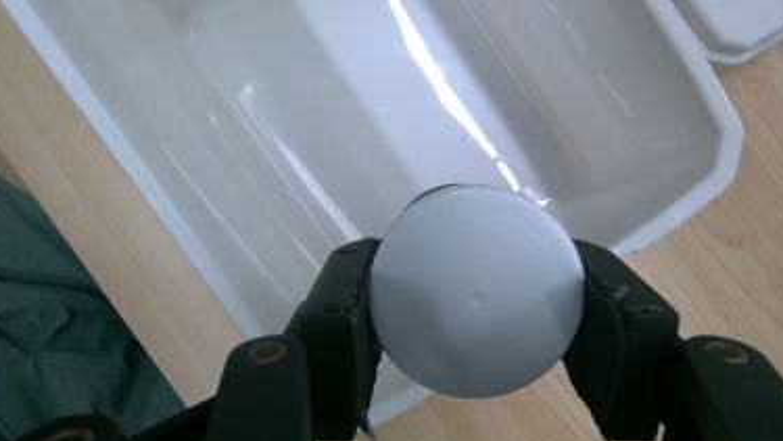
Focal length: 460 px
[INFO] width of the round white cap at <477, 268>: 4.0 cm
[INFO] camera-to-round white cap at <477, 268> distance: 8.3 cm
